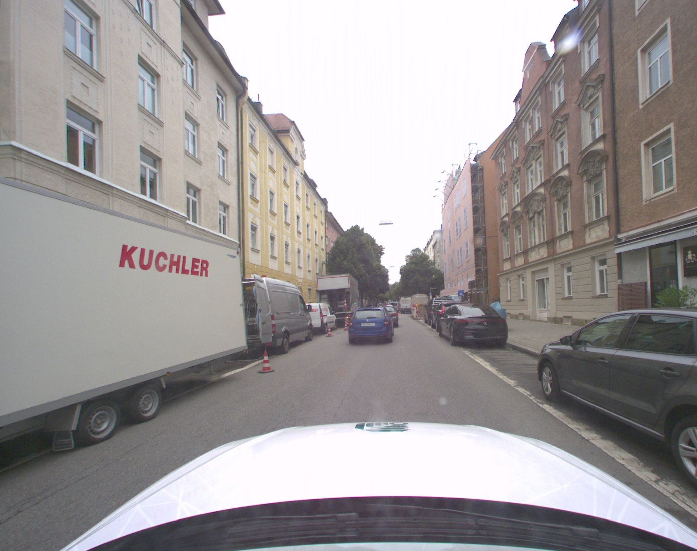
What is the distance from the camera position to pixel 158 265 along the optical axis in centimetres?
529

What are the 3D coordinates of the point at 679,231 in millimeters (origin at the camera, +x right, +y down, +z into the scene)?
(10092, -1337, 9130)

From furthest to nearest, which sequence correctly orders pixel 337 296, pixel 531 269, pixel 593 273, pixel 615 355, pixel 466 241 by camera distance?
pixel 466 241 > pixel 337 296 > pixel 531 269 > pixel 593 273 > pixel 615 355

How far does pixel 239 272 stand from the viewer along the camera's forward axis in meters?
7.78

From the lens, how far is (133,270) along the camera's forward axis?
482 centimetres

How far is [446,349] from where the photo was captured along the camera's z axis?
10153mm

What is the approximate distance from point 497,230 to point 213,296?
97.6 feet

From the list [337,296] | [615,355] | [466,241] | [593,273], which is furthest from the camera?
[466,241]

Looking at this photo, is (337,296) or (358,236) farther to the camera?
(358,236)

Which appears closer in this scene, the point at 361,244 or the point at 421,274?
the point at 361,244

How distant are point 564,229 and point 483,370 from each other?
1393 cm

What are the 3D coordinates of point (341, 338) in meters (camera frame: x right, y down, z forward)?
(-0.28, 2.93, 15.14)

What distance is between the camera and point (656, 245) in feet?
34.9

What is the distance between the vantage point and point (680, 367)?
2.48 meters

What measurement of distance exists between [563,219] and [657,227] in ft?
22.4

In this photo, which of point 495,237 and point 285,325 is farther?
point 495,237

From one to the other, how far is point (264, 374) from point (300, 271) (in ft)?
93.6

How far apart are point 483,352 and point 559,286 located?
10457 mm

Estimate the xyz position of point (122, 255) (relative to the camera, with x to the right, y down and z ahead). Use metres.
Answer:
(-3.00, -0.24, 4.68)

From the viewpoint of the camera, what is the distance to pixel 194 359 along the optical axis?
581 cm

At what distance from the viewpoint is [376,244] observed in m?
73.3

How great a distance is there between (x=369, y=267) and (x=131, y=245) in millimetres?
38982

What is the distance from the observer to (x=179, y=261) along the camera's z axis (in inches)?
227
